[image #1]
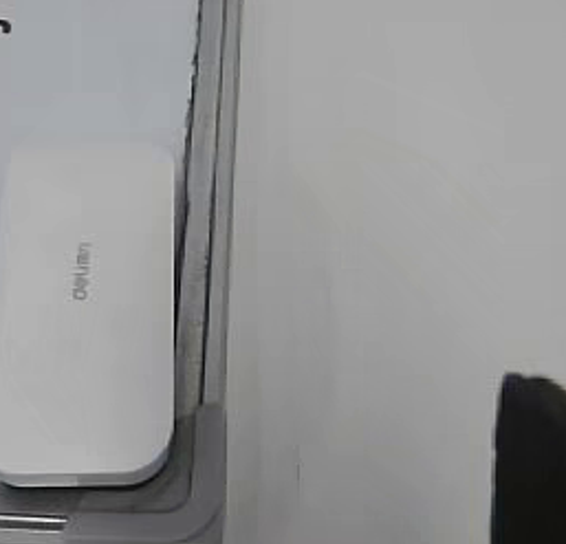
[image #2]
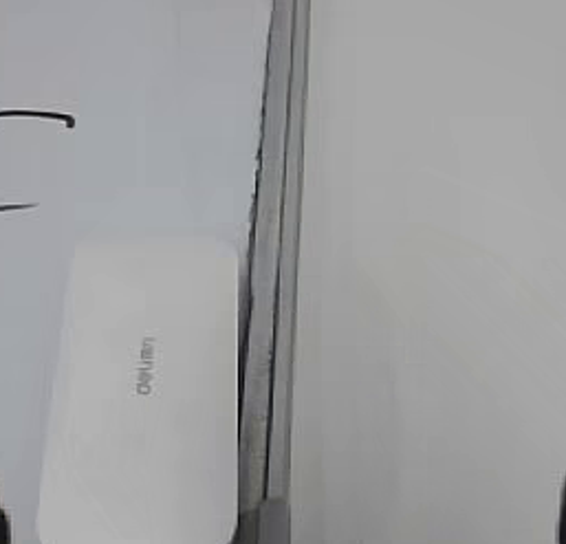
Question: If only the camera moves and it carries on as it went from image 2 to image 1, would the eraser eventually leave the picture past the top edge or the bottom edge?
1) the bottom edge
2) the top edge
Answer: 2)

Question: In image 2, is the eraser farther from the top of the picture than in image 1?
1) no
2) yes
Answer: 2)

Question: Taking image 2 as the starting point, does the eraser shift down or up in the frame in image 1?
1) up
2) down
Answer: 1)

